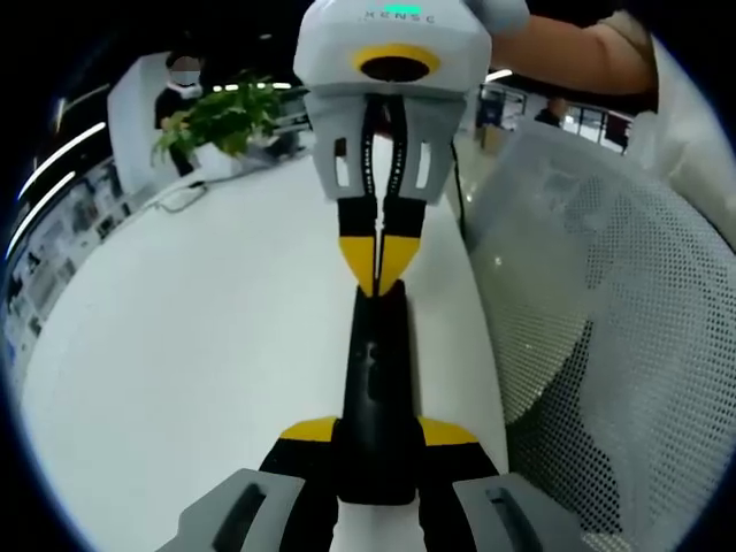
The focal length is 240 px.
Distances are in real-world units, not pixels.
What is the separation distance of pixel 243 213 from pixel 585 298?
463 millimetres

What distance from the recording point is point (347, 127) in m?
0.106

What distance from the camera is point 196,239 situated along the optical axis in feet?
0.970

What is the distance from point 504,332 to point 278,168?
63.3cm

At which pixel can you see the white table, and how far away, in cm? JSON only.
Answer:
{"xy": [196, 345], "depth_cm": 16.5}

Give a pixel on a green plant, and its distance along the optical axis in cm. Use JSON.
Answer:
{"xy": [224, 121], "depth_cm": 39.1}

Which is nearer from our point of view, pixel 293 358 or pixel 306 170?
pixel 293 358

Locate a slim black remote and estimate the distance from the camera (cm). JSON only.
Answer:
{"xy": [376, 380], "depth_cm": 13.6}

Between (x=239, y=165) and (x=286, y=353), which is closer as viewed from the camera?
(x=286, y=353)

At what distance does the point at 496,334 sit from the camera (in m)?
0.192

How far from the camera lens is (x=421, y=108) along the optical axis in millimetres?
98

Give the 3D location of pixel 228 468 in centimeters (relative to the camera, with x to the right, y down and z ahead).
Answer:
(-9.5, 10.8, 10.1)

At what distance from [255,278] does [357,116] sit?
0.601 ft

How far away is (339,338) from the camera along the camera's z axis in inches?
6.88

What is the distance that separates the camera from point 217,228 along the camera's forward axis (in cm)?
31.3

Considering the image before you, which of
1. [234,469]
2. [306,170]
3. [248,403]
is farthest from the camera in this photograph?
[306,170]

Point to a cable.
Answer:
(177, 208)

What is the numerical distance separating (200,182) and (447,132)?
0.791 m

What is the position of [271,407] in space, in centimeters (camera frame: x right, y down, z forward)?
(-7.0, 7.3, 13.6)

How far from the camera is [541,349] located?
0.531 ft

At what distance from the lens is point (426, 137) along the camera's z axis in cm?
10.9
